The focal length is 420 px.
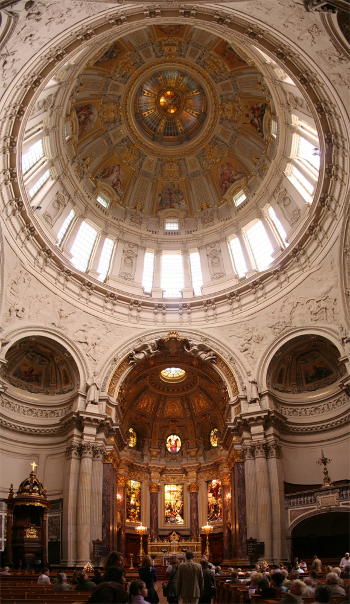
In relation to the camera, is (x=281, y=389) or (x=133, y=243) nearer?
(x=281, y=389)

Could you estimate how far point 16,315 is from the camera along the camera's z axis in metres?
21.8

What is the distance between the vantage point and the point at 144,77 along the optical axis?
1258 inches

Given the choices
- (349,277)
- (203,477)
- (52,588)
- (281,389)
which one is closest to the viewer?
(52,588)

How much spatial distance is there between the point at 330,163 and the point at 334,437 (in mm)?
14088

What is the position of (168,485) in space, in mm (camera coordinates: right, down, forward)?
(-514, 13598, 31297)

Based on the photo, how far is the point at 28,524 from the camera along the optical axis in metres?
19.3

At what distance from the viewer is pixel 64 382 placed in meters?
25.2

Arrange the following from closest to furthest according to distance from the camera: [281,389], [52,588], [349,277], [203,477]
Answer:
1. [52,588]
2. [349,277]
3. [281,389]
4. [203,477]

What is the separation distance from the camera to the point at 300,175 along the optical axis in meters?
26.6

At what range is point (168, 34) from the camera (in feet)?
96.3

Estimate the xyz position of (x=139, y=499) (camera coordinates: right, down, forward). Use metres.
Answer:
(-2.51, 14.05, 30.06)

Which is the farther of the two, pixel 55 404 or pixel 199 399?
pixel 199 399

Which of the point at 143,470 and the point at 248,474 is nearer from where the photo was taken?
the point at 248,474

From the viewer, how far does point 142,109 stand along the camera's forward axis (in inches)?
1337

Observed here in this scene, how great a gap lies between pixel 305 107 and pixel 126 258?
15242mm

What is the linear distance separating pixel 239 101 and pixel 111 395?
23.0 m

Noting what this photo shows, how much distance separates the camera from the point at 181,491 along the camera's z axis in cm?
3112

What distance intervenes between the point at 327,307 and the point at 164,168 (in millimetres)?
19731

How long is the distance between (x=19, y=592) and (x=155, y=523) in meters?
23.7

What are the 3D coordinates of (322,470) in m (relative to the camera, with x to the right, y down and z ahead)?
(7.80, 8.89, 22.36)

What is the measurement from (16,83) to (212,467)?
26.3 m

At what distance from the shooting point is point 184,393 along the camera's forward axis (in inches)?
1256
